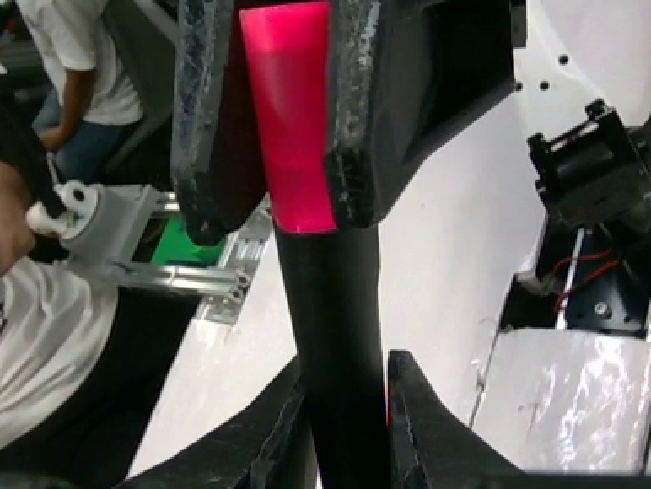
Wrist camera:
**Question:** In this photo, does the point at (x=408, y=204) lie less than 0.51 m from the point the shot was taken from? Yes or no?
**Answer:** no

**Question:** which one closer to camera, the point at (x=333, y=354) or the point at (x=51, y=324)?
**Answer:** the point at (x=333, y=354)

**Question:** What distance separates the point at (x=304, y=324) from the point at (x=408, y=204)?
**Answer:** 0.637 m

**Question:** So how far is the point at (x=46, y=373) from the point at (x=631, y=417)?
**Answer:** 1.008 m

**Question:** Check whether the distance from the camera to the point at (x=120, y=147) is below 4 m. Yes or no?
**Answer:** yes

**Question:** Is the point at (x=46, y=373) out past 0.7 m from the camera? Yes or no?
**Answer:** yes

